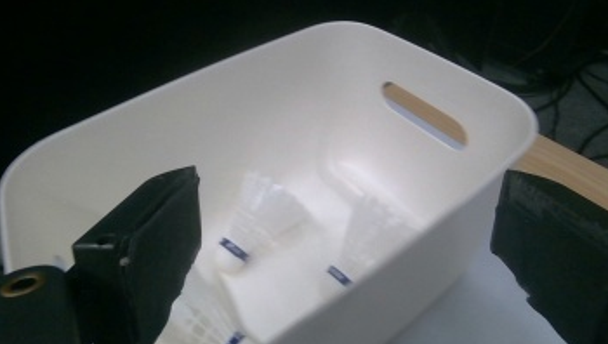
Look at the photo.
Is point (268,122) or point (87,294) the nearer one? point (87,294)
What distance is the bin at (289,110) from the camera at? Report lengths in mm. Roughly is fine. 324
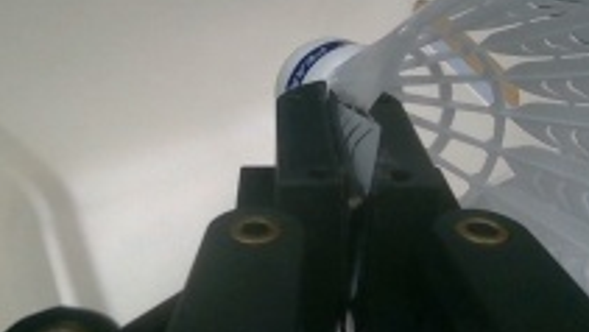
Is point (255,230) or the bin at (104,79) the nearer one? point (255,230)
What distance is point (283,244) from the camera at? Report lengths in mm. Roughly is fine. 71
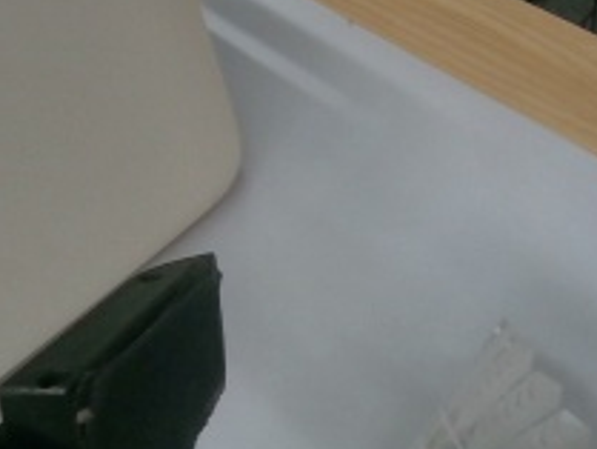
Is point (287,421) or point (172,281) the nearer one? point (172,281)
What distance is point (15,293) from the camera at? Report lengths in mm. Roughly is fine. 222
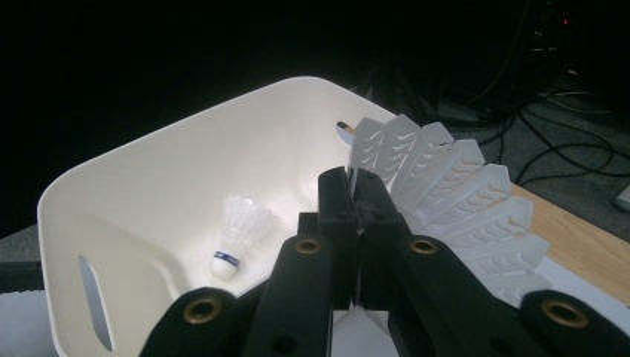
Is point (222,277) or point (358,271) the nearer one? point (358,271)
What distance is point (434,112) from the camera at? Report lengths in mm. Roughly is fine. 1466
